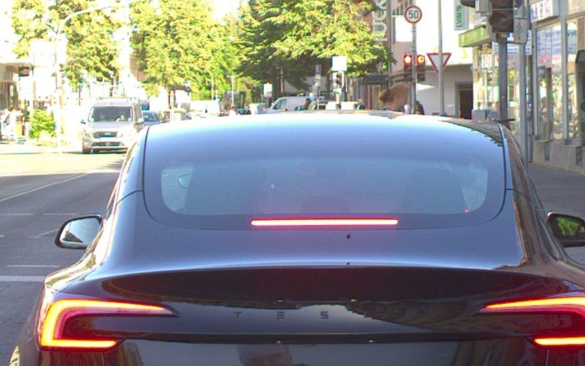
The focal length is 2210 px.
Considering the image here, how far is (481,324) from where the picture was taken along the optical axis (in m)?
5.54

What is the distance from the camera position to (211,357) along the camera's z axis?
18.8ft

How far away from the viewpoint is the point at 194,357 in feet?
18.9

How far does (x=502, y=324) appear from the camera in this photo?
223 inches

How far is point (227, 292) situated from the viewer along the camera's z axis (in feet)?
18.8

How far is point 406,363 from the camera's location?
18.8 ft

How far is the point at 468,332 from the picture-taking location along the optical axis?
5579mm

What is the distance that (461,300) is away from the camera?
589 centimetres
